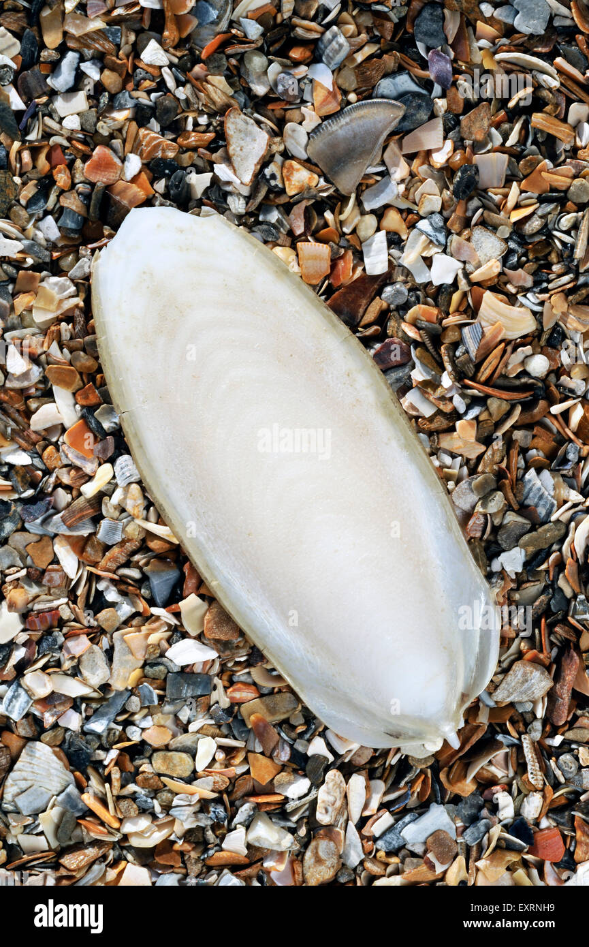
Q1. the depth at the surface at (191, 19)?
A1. roughly 10.6 in

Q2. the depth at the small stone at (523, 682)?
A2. roughly 10.8 in

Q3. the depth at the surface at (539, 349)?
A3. roughly 10.9 in

